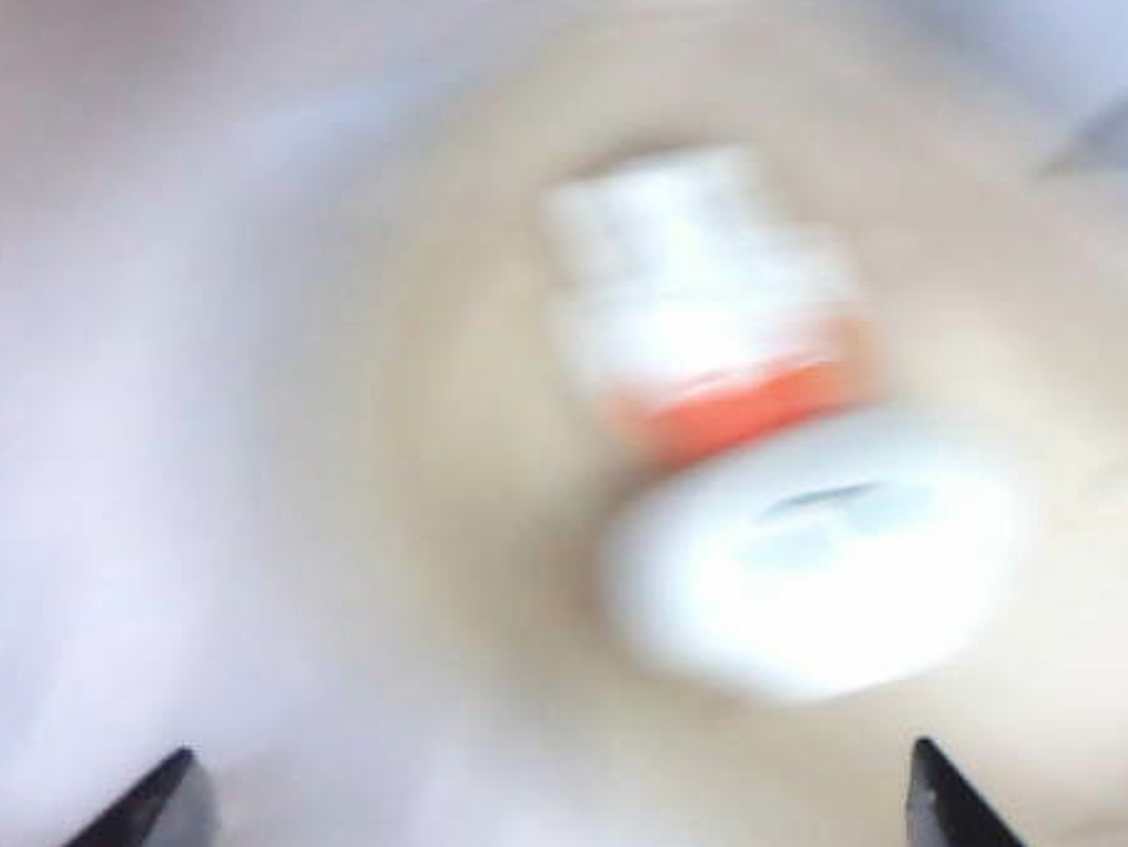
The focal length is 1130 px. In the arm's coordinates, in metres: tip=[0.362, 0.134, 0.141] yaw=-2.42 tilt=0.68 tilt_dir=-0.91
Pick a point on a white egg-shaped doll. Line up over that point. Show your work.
White egg-shaped doll: at (810, 574)
Where the gripper would land: (605, 600)
Offset right in the image ≈ 0.032 m
Offset up in the image ≈ 0.008 m
Image right, in the arm's axes = (cos(yaw), sin(yaw)) = (cos(-2.42), sin(-2.42)) = (-0.751, -0.661)
Image up, in the arm's axes = (-sin(yaw), cos(yaw)) = (0.661, -0.751)
Move = offset right × image right + offset up × image up = 0.032 × (-0.751, -0.661) + 0.008 × (0.661, -0.751) = (-0.019, -0.027) m
New position = tip + move = (0.362, 0.134) + (-0.019, -0.027) = (0.343, 0.107) m
Distance to move = √((-0.019)² + (-0.027)²) = 0.033 m
Lined up to begin with (within 0.02 m)? 0.033 ≥ 0.02, so no
